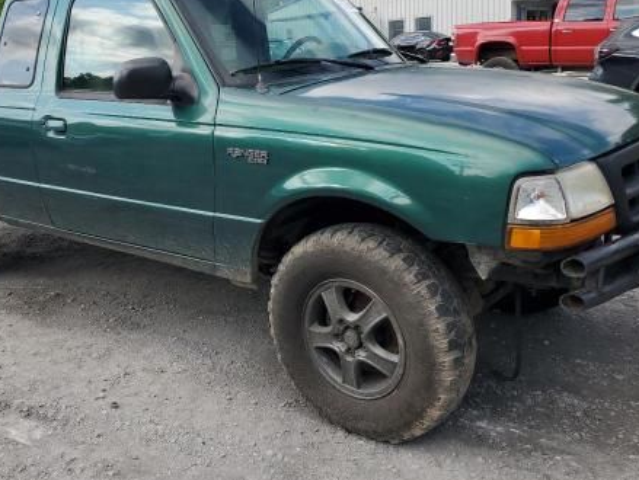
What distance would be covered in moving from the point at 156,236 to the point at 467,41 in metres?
13.5

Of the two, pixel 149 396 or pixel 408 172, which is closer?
pixel 408 172

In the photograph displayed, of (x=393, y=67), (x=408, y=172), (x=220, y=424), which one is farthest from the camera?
(x=393, y=67)

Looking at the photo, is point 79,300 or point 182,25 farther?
point 79,300

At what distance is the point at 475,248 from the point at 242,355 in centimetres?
165

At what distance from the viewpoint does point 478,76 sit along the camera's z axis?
3694 mm

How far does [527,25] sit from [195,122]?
43.5 ft

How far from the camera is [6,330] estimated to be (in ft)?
14.2

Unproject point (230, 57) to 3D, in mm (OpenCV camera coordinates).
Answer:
(-415, -854, 3407)

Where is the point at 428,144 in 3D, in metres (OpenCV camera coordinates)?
(0.40, -0.35, 2.74)

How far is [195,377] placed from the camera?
3735mm

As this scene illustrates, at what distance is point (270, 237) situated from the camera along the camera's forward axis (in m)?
3.39

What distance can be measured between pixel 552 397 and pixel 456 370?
0.83m

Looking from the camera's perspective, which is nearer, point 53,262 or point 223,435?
point 223,435

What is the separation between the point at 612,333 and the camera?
407cm

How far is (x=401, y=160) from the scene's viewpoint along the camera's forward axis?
2773mm

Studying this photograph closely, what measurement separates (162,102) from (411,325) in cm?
159

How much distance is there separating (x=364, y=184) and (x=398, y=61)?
4.98ft

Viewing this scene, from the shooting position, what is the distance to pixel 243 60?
343cm

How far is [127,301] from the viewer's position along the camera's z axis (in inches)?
186

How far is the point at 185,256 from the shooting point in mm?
3613

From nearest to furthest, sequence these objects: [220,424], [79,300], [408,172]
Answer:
1. [408,172]
2. [220,424]
3. [79,300]

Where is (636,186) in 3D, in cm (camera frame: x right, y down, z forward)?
(123, -21, 294)
